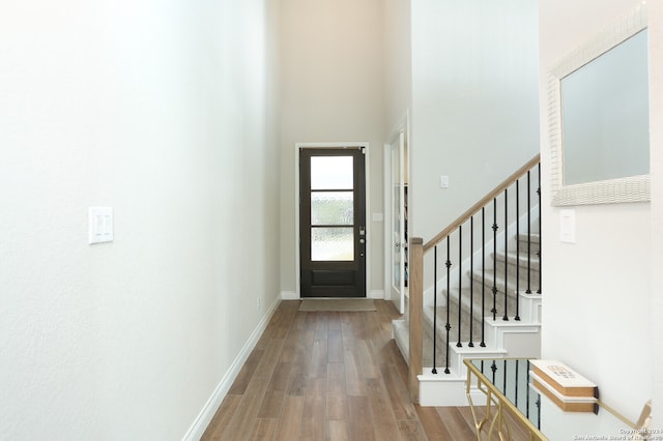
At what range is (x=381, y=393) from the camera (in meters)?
2.44

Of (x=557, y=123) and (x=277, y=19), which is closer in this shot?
(x=557, y=123)

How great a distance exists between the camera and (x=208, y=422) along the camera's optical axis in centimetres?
206

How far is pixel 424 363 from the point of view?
2.60 m

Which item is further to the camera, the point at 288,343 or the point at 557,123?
the point at 288,343

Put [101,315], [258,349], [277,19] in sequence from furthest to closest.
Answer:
[277,19], [258,349], [101,315]

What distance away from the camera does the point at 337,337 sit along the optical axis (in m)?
3.58

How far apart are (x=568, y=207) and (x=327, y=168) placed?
4231 millimetres

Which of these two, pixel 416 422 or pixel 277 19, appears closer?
pixel 416 422

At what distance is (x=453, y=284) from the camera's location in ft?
12.0

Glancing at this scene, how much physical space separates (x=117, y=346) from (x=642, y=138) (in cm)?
168

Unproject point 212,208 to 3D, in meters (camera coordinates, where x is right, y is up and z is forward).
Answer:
(-0.73, 0.07, 2.22)

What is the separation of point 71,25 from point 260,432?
2.02 meters

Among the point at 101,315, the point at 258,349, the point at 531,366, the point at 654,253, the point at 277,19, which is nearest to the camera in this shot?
the point at 654,253

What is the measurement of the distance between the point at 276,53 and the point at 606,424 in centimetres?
496

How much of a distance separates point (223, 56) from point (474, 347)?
8.62ft

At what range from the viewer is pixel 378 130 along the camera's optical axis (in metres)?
5.25

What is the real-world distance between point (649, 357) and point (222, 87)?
98.8 inches

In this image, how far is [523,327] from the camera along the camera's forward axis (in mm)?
2400

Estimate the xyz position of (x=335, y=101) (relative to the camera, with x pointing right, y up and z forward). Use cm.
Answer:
(5, 175, 527)

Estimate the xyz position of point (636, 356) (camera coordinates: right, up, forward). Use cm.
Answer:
(82, -37, 96)

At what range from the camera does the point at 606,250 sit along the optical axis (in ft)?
3.46

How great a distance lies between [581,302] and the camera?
1.16 meters
